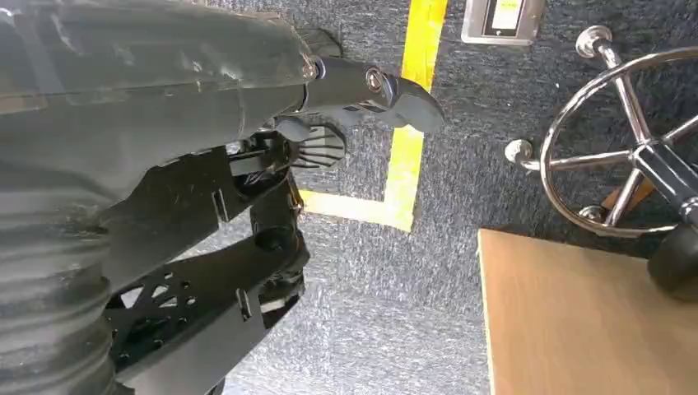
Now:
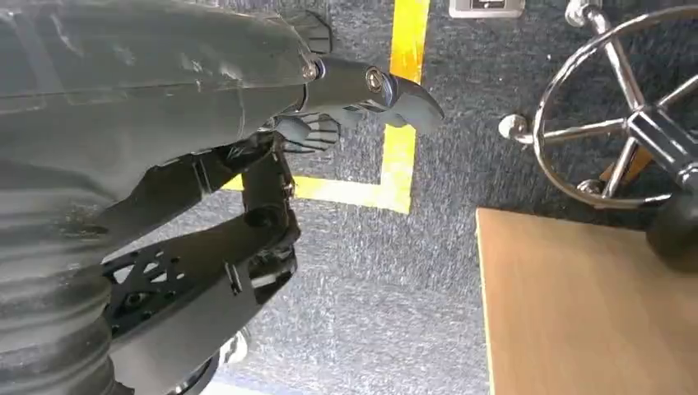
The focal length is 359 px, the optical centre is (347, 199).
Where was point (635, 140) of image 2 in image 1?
[639, 171]
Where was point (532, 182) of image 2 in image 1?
[534, 206]
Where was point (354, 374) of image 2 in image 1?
[347, 387]
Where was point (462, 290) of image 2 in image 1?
[460, 308]
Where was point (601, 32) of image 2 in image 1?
[611, 66]
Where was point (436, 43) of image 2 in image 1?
[447, 66]
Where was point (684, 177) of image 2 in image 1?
[687, 210]
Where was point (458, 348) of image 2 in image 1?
[454, 365]
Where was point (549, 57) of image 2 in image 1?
[557, 85]
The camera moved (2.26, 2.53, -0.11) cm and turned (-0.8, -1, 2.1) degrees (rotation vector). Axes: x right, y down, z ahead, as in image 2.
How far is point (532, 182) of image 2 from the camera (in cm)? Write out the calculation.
In image 1: (534, 206)
Lens distortion: small
Corrected for the turn = (534, 206) rotated by (0.8, 1, -2.1) degrees = (542, 194)
Disparity in y = 194 - 182 = 12 px
Pixels from centre = 194 - 199 = -5 px
Depth = (focal length * move down - pixels from centre * move ahead) / disparity = (359 * 2.53 - (-5) * (-0.11)) / 12 = (908.27 - 0.55) / 12 = 907.72 / 12 = 75.6 cm
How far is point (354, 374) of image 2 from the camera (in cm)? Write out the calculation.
In image 1: (347, 387)
Lens distortion: small
Corrected for the turn = (347, 387) rotated by (0.8, 1, -2.1) degrees = (360, 380)
Disparity in x = 360 - 354 = 6 px, too small to triangulate
Depth ~ 136.1 cm
